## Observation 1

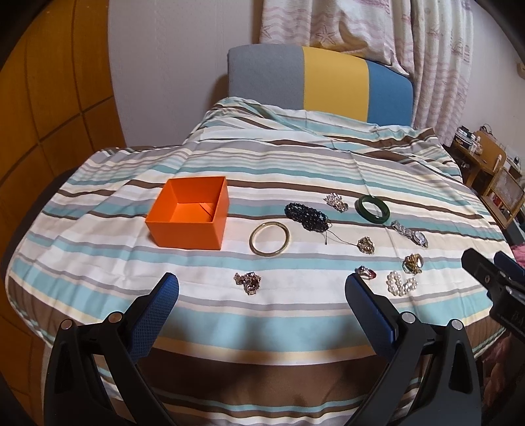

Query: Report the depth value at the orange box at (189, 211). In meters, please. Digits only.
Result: 0.327
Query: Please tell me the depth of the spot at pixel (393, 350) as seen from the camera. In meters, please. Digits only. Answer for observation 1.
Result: 0.053
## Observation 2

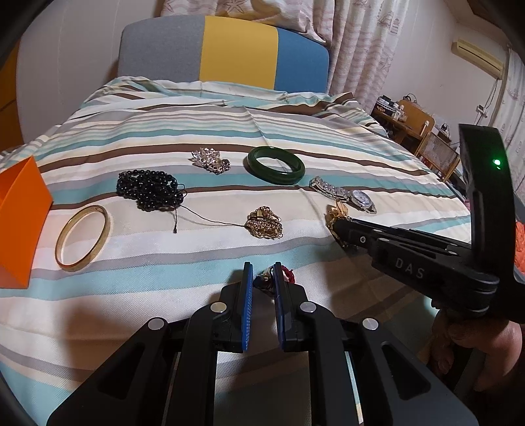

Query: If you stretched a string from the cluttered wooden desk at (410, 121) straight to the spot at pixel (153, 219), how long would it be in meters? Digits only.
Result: 2.211
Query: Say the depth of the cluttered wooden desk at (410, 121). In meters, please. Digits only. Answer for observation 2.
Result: 1.413
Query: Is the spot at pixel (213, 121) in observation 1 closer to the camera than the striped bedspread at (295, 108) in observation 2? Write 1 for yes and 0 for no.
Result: 0
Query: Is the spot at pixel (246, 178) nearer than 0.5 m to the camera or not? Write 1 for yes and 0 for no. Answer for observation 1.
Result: 1
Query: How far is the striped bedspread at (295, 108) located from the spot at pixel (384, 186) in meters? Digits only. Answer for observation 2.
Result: 0.311
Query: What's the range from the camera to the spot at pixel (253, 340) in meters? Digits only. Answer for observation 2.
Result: 0.099
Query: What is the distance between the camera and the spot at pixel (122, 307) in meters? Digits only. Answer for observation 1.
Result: 0.201
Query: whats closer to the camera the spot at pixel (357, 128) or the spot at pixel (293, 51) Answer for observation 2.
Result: spot at pixel (357, 128)
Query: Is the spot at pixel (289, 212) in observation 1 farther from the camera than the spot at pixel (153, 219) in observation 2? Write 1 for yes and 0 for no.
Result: 1
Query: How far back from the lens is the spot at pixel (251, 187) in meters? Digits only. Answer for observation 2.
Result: 0.201
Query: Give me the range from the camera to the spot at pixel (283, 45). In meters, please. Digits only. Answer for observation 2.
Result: 0.737
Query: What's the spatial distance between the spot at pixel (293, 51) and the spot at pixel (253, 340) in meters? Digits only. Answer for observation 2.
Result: 1.171
